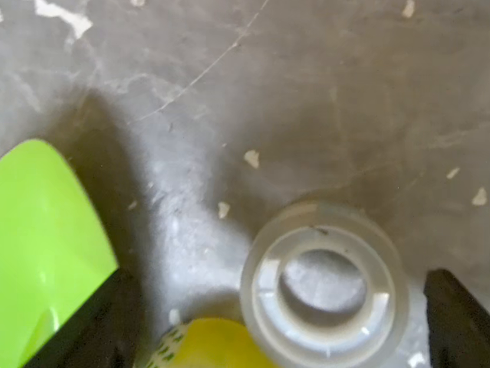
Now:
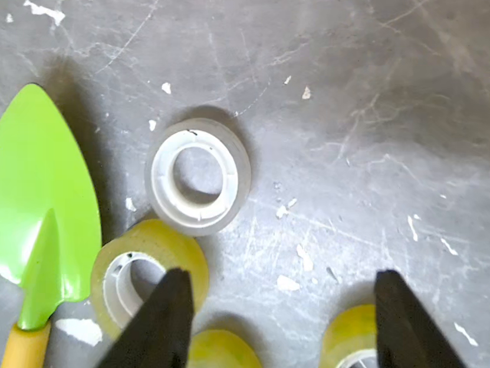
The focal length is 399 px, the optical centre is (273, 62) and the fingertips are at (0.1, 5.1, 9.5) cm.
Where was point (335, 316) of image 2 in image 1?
out of view
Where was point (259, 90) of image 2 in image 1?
[405, 182]
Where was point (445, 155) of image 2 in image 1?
out of view
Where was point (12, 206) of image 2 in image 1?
out of view
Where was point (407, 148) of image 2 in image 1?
out of view
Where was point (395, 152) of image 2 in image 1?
out of view
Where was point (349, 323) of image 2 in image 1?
out of view
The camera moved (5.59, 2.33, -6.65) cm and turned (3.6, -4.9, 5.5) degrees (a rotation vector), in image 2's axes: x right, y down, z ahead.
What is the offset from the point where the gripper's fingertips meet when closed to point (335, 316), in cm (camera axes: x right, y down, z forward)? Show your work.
In image 1: out of view, so can't triangulate
Depth ≈ 17.1 cm
Right of the camera ≈ 2.7 cm
Down from the camera ≈ 10.1 cm
From the fingertips = (right, down, depth) − fingertips = (2.7, 10.1, 17.1) − (0.1, 5.1, 9.5) = (2.6, 5.0, 7.6) cm
Between the fingers? no
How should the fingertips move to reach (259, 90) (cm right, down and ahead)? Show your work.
In image 1: (405, 182)
Lens distortion: small
Corrected for the turn = (405, 182) rotated by (-3.6, 4.9, -5.5) degrees = (460, 199)
Disparity in x = 460 − 259 = 201 px
Pixels from centre = 460 − 273 = 187 px
Depth = (focal length × move right − pixels from centre × move ahead) / disparity = (399 × 5.59 − 187 × (-6.65)) / 201 = (2230.41 − (-1243.55)) / 201 = 3473.96 / 201 = 17.3 cm
Right of the camera = (x − centre x) × depth / focal length = (259 − 273) × 17.3 / 399 = -0.6 cm
Down from the camera = (y − centre y) × depth / focal length = (90 − 62) × 17.3 / 399 = 1.2 cm
From the fingertips = (right, down, depth) − fingertips = (-0.6, 1.2, 17.3) − (0.1, 5.1, 9.5) = (-0.7, -3.9, 7.8) cm
Between the fingers? no
